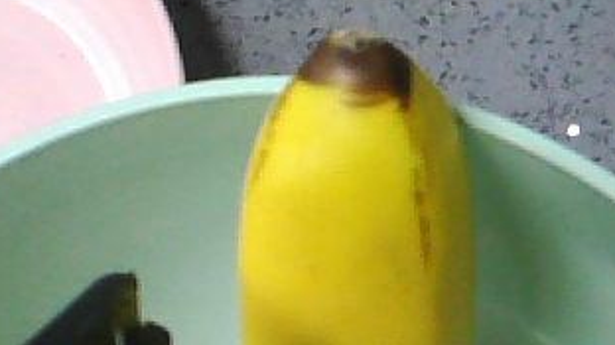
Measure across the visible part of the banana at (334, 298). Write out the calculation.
Physical span ≈ 3.6 cm
Opposite edges: (241, 298), (472, 298)
Apparent span = 472 − 241 = 231 px
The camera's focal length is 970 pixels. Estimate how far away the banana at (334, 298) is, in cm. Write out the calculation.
Depth = focal length × physical span / apparent span = 970 × 3.6 / 231 = 15.1 cm
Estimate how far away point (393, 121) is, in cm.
13.5
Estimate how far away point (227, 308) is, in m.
0.217
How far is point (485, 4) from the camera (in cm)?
27.7
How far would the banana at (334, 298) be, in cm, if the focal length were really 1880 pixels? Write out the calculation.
Depth = focal length × physical span / apparent span = 1880 × 3.6 / 231 = 29.3 cm
